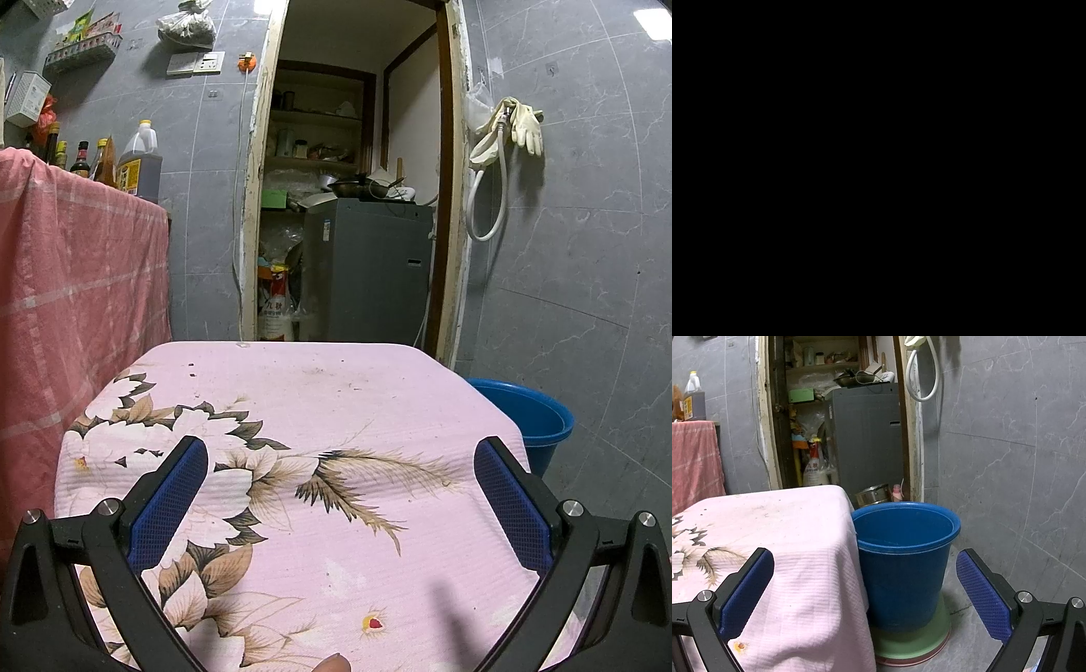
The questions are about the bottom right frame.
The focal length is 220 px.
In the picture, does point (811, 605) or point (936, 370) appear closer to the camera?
point (811, 605)

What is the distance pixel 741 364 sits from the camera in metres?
0.692

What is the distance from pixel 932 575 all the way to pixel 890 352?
1.706 metres

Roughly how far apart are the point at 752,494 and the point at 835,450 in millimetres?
955

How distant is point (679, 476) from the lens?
1.470 ft

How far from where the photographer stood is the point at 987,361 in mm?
584

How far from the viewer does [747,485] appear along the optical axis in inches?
35.22

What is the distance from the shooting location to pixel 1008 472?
2.118 ft

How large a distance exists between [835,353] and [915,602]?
7.634ft

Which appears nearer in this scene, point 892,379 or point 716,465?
point 716,465

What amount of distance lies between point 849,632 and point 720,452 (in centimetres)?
96.3

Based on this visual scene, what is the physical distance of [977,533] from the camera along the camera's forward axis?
879mm

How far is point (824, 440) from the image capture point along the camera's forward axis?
71.74 inches

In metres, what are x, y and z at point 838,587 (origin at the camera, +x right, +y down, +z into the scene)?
(-0.050, 0.108, 0.265)

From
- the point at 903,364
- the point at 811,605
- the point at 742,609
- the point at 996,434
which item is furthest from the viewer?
the point at 903,364

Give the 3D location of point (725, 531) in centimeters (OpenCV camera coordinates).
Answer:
(-27.1, 5.5, 32.1)

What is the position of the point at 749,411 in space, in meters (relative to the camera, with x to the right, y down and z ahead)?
(-0.577, -0.405, 0.787)

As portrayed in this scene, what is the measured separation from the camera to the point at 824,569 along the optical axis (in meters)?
0.262

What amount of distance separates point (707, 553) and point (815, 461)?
1672mm

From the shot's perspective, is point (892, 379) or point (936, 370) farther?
point (892, 379)

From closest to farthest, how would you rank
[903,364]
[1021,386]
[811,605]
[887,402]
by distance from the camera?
1. [811,605]
2. [1021,386]
3. [903,364]
4. [887,402]

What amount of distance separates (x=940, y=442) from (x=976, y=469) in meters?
0.305

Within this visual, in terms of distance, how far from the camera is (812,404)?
1.892 m
